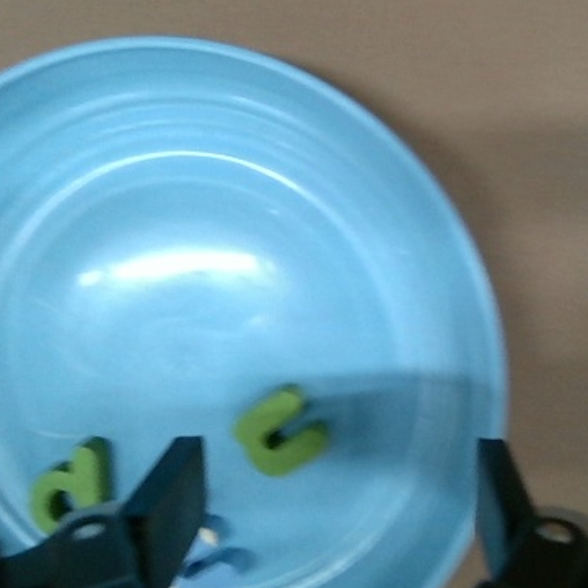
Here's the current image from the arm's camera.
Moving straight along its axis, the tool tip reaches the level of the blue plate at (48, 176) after 0.041m.
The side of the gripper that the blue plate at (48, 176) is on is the left.
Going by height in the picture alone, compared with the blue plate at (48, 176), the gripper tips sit lower.
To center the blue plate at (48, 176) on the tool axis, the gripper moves 0.094m to the left and 0.081m up.
